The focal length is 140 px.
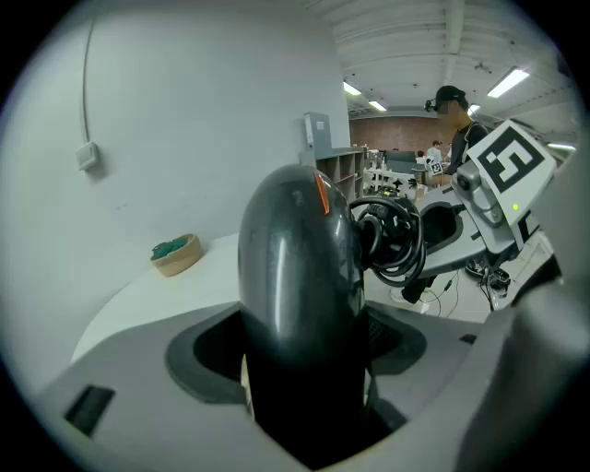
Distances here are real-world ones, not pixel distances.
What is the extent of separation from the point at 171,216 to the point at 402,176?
446.9cm

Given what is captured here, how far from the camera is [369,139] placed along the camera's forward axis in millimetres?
3580

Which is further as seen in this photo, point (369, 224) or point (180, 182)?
point (180, 182)

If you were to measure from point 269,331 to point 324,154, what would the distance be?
48.06 inches

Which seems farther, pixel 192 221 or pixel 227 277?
pixel 192 221

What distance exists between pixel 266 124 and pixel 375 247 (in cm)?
94.5

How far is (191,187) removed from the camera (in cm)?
55.2

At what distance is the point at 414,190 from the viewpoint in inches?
115.60

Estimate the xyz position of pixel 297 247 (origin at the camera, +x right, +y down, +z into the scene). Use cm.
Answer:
(0.0, 0.8, 7.9)

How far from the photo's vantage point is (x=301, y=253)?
0.258ft

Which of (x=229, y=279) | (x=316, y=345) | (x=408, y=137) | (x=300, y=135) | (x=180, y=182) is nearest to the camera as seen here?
(x=316, y=345)

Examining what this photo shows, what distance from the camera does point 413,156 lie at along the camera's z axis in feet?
8.701

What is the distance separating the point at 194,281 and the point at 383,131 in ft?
17.706

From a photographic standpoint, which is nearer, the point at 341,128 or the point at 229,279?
the point at 229,279

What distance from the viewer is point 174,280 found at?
397 millimetres

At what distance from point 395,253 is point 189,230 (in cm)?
78.7

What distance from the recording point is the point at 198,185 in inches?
22.63

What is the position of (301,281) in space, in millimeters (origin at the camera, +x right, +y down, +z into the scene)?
(3, 26, 75)

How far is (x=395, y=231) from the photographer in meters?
0.138

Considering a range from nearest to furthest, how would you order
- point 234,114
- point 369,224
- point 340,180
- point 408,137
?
point 369,224 < point 234,114 < point 340,180 < point 408,137

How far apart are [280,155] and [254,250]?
0.936 meters

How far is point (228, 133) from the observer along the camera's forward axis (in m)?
0.592

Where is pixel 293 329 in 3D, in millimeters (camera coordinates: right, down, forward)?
(-2, 55, 71)
